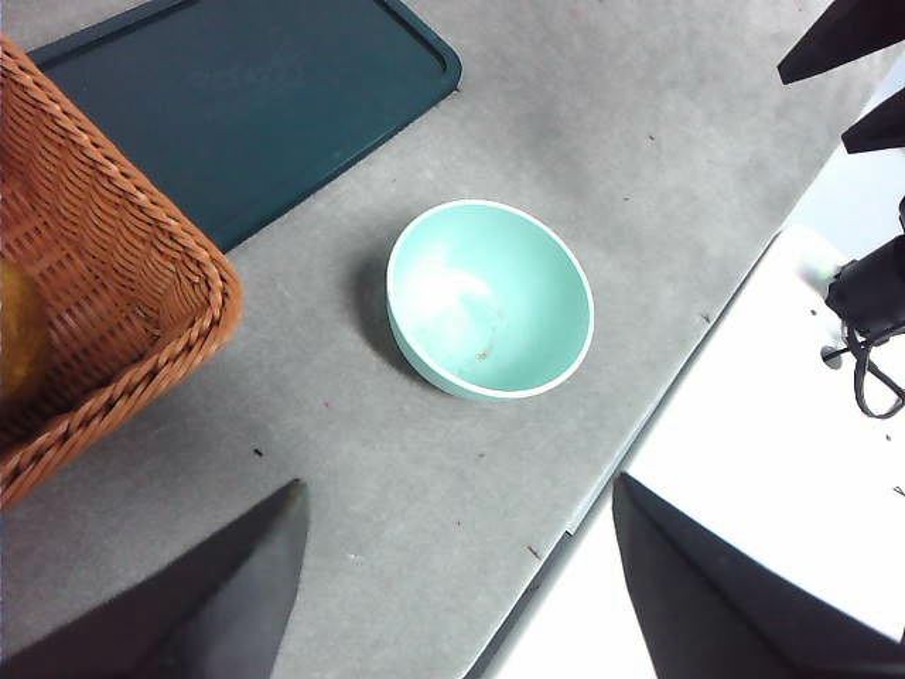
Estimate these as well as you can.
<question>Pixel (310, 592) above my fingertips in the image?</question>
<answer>Nope.</answer>
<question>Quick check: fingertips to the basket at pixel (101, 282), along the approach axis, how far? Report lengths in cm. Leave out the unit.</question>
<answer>21.8</answer>
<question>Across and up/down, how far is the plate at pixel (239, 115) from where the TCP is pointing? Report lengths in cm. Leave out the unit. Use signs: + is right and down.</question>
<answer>-14.1, -6.2</answer>
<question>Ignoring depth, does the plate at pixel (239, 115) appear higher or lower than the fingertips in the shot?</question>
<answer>Higher.</answer>
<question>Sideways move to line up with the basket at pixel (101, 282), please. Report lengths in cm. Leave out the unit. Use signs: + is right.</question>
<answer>-18.8</answer>
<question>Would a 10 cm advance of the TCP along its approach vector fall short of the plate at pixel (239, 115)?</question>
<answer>Yep.</answer>
